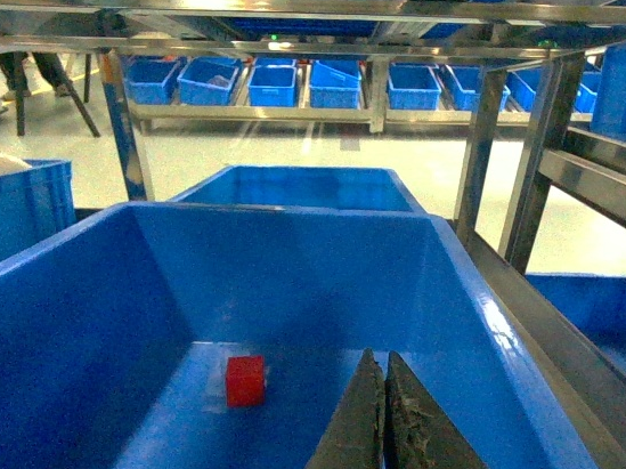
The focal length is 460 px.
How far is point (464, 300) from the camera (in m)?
0.323
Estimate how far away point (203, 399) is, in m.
0.458
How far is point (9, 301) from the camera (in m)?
0.325
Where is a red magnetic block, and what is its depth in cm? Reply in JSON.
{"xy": [244, 372], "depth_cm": 44.6}
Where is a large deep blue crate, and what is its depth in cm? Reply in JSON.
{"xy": [18, 209], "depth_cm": 76.9}
